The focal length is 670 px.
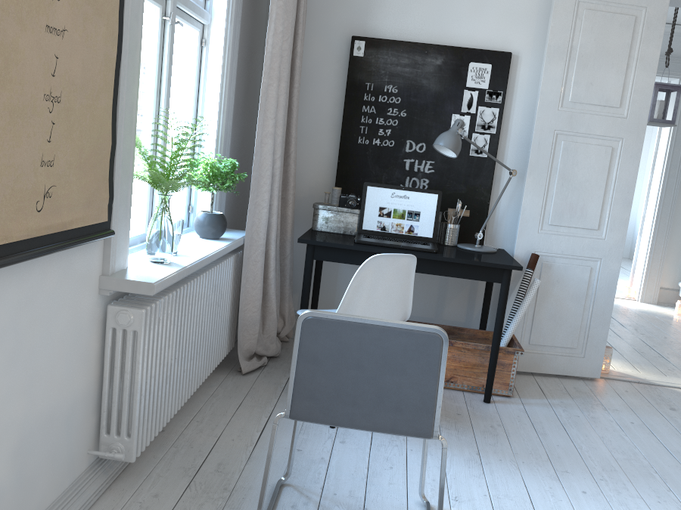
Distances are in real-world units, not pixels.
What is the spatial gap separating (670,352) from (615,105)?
221cm

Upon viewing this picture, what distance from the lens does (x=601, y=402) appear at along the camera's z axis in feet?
12.4

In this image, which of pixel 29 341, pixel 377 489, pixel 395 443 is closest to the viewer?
pixel 29 341

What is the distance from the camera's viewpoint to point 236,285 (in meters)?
3.53

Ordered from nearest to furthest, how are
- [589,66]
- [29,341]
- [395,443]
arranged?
[29,341], [395,443], [589,66]

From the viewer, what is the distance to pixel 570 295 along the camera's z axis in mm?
4053

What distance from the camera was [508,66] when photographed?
3.95m

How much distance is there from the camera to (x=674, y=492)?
277 cm

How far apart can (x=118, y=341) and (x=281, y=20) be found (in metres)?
1.85

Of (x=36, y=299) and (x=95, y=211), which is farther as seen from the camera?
(x=95, y=211)

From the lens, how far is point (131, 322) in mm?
2209

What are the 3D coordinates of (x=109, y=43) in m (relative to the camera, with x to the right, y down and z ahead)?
(-0.67, -0.61, 1.94)

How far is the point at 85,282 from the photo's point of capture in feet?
6.81

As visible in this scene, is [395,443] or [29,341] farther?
[395,443]

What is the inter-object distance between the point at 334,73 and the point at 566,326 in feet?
6.88

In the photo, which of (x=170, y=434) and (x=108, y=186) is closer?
(x=108, y=186)

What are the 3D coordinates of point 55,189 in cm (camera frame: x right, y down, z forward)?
(-75, -17, 176)

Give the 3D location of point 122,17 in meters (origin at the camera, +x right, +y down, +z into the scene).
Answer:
(-0.65, -0.71, 2.01)

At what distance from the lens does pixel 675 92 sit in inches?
205

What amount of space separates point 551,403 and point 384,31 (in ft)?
7.77

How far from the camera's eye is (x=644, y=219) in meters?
7.24

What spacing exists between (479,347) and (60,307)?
233 centimetres

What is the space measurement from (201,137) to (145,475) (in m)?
1.65
